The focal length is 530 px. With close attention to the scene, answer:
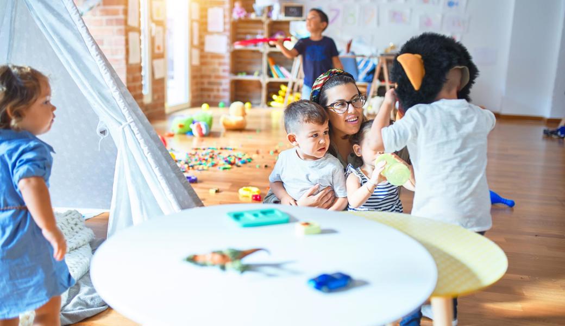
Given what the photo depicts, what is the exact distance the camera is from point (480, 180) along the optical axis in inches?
50.1

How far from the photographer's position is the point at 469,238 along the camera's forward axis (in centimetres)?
116

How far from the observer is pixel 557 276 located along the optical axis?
83.0 inches

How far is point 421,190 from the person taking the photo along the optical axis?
130 cm

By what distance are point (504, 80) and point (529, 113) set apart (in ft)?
1.88

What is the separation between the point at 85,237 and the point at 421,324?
136 centimetres

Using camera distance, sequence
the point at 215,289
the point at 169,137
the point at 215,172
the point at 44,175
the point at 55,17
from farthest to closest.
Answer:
the point at 169,137 → the point at 215,172 → the point at 55,17 → the point at 44,175 → the point at 215,289

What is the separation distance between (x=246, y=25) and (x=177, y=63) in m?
1.24

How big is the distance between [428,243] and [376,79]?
6.04m

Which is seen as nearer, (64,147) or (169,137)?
(64,147)

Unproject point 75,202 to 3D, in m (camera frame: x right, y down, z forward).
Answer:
(-1.04, 0.20, 2.68)

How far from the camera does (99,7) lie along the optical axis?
496 cm

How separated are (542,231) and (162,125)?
3895 millimetres

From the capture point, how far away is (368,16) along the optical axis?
287 inches

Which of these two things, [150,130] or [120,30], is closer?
[150,130]

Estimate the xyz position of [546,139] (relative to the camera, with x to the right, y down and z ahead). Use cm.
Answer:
(272, -24, 550)

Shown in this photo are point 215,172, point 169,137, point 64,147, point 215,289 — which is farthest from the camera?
point 169,137

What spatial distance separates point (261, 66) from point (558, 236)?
5.77 m

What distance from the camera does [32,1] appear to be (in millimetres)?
2141

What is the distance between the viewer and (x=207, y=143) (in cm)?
470

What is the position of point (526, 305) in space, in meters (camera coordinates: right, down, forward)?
(0.85, 0.49, 1.85)

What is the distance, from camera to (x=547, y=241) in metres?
2.52

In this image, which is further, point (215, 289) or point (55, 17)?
point (55, 17)
